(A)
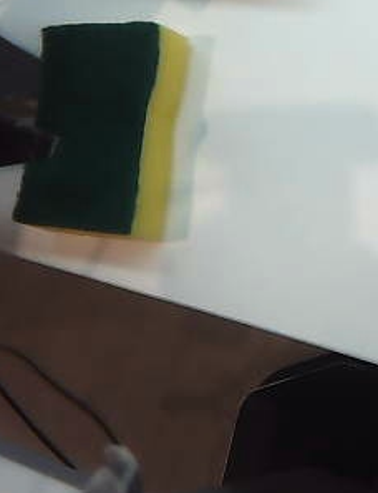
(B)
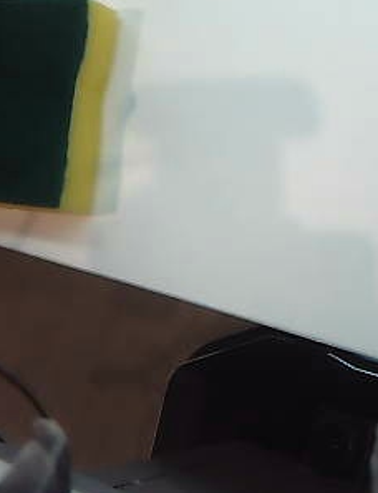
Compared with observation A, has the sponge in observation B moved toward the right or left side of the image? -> left
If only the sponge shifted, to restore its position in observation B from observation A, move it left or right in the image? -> left
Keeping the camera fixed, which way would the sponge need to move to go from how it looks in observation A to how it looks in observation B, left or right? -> left
